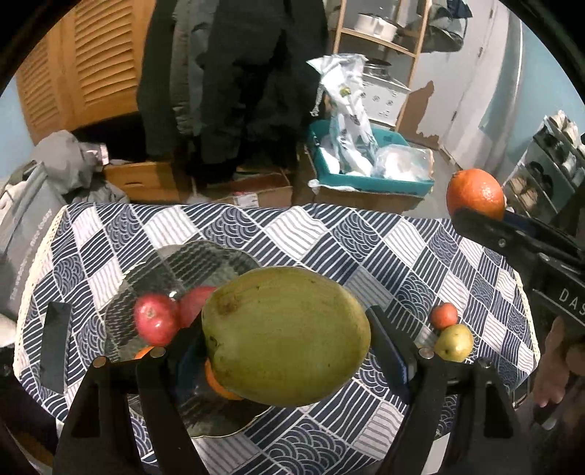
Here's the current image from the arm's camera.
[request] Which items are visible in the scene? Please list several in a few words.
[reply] Fruit, patterned cloth, teal bin, hanging clothes, shelves
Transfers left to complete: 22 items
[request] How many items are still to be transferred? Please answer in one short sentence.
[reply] There are 22 items left to transfer.
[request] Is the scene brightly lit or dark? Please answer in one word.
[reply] Bright
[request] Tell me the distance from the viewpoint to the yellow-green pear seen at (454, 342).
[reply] It's 9.0 inches away.
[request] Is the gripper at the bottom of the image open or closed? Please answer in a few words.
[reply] Closed around a fruit
